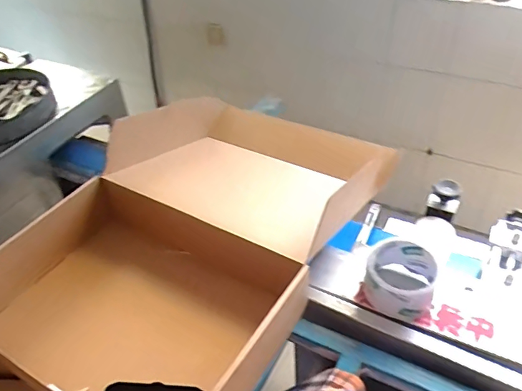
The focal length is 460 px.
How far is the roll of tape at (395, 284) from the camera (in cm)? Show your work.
Endpoints: (399, 237), (399, 320)
Real size ≈ 10.2 cm
Size in the image = 320 − 237 = 83 px
Depth = focal length × real size / size in the image = 460 × 10.2 / 83 = 56.5 cm
